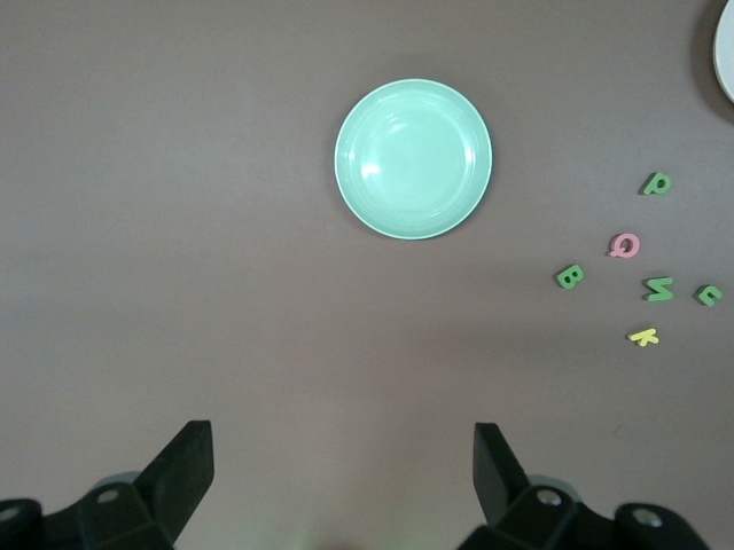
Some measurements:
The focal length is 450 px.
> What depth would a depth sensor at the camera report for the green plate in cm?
58cm
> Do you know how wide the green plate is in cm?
20cm
